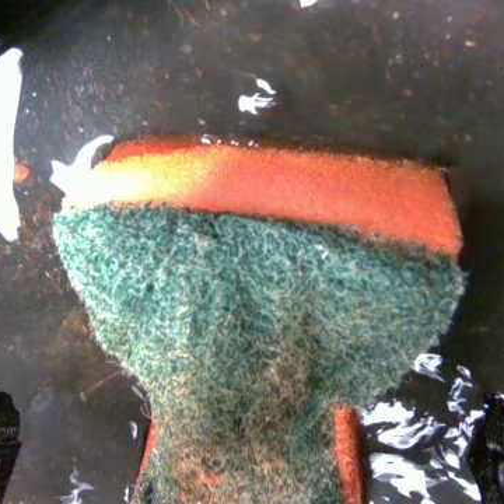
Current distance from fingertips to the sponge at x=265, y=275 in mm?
42 mm
